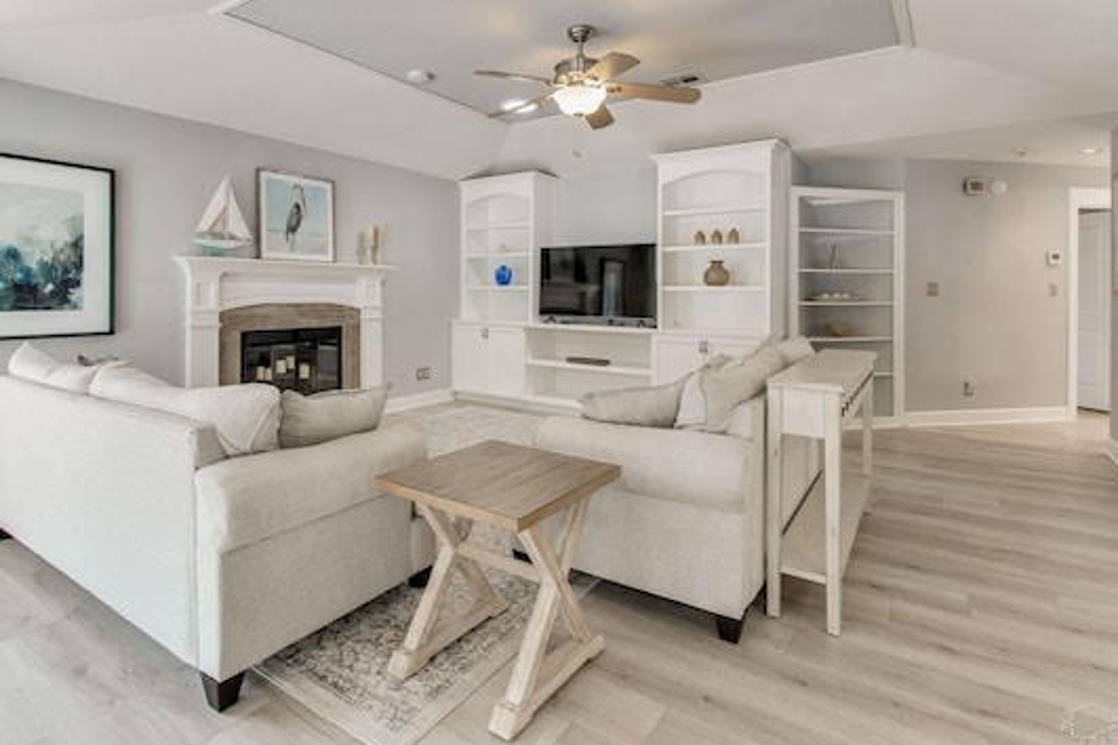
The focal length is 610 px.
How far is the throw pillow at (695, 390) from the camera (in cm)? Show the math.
Endpoints: (718, 354), (687, 428)
Actual size: about 28.5 cm
Size in pixels = sqrt((718 - 687)^2 + (428 - 354)^2) = 80 px
Depth = focal length * actual size / size in pixels = 610 * 28.5 / 80 = 217.3 cm
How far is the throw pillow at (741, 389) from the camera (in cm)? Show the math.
Endpoints: (703, 427), (781, 350)
Actual size: about 38.3 cm
Size in pixels = sqrt((781 - 703)^2 + (427 - 350)^2) = 110 px
Depth = focal length * actual size / size in pixels = 610 * 38.3 / 110 = 212.4 cm
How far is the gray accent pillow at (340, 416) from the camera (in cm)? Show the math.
Endpoints: (279, 420), (384, 413)
Actual size: about 35.5 cm
Size in pixels = sqrt((384 - 279)^2 + (420 - 413)^2) = 105 px
Depth = focal length * actual size / size in pixels = 610 * 35.5 / 105 = 206.2 cm
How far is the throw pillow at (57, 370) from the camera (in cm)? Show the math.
Endpoints: (10, 356), (89, 384)
Actual size: about 35.9 cm
Size in pixels = sqrt((89 - 10)^2 + (384 - 356)^2) = 84 px
Depth = focal length * actual size / size in pixels = 610 * 35.9 / 84 = 260.7 cm
